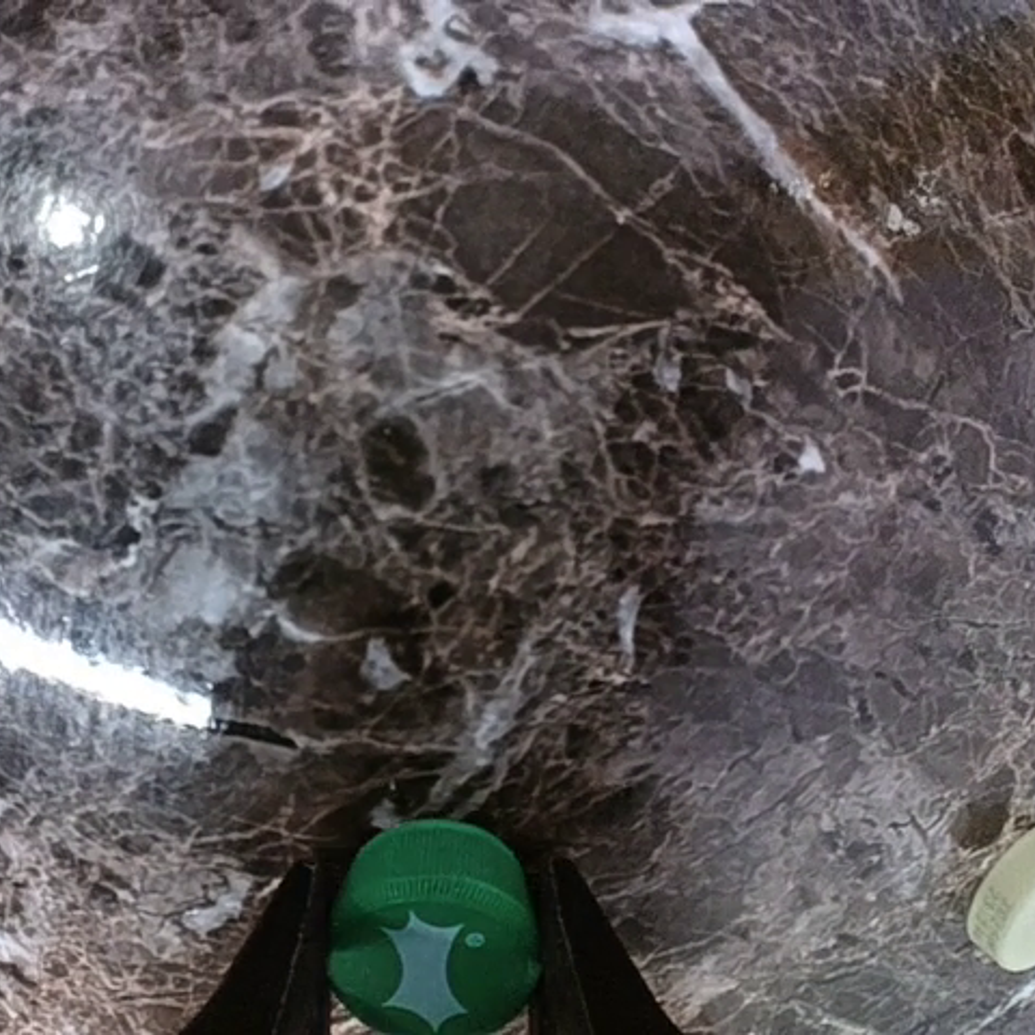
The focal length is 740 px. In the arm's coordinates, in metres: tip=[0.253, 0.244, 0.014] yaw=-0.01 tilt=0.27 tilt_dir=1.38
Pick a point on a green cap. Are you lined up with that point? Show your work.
Green cap: pixel (432, 930)
Where the gripper would land: (433, 893)
Error right in the image ≈ -0.001 m
Error up in the image ≈ 0.006 m (measured in the arm's xy plane; from this camera angle, the point appears below the landing spot)
Image right, in the arm's axes = (cos(yaw), sin(yaw)) = (cos(-0.01), sin(-0.01)) = (1.000, -0.010)
Image up, in the arm's axes = (-sin(yaw), cos(yaw)) = (0.010, 1.000)
Move = error right · image right + error up · image up = -0.001 · (1.000, -0.010) + 0.006 · (0.010, 1.000) = (-0.001, 0.006) m
Goal = tip + move = (0.253, 0.244) + (-0.001, 0.006) = (0.252, 0.250) m
Length of the move = √((-0.001)² + 0.006²) = 0.006 m
Lined up (within 0.02 m)? 0.006 < 0.02, so yes
